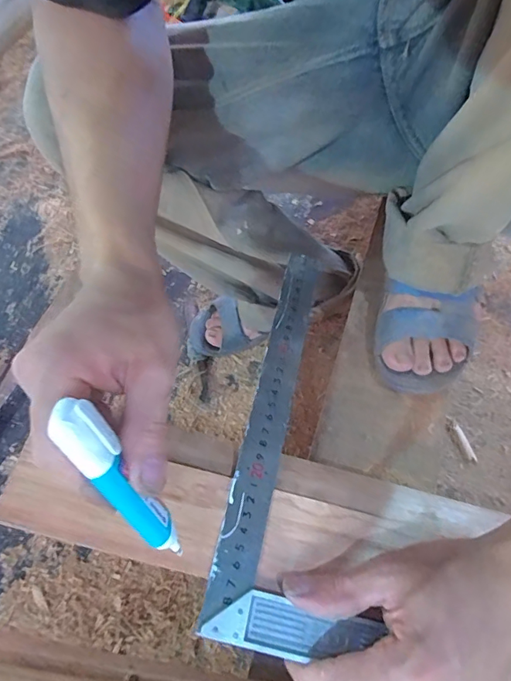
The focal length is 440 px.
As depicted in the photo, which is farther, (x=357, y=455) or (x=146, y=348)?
(x=357, y=455)

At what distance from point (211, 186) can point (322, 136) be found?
4.74 inches

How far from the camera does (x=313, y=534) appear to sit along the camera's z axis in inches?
11.68

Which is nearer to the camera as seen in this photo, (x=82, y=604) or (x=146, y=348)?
(x=146, y=348)

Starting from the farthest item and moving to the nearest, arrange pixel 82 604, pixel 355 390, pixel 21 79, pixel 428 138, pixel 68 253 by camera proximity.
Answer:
pixel 21 79, pixel 68 253, pixel 82 604, pixel 355 390, pixel 428 138

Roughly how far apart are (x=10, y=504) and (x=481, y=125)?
366mm

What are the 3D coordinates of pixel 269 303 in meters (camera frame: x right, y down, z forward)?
(0.019, -0.052, 0.622)

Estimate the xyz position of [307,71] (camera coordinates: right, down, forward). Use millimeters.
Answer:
(41, -211, 347)

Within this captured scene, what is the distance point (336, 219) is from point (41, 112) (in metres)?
0.545

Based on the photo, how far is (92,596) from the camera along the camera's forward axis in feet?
1.717

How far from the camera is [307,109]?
1.199 ft

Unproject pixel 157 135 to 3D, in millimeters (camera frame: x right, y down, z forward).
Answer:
(-70, -146, 317)

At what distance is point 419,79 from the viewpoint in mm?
332

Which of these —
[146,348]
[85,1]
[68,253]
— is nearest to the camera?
[146,348]

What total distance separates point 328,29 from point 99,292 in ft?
0.865

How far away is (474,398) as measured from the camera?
2.071 ft

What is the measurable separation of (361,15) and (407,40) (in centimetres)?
3.9

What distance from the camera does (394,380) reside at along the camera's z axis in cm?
43.8

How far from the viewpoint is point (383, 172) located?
0.464m

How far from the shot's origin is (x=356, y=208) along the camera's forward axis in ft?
2.746

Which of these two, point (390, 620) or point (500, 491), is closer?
point (390, 620)

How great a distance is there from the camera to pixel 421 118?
0.371 meters

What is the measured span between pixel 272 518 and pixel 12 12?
3.424 feet
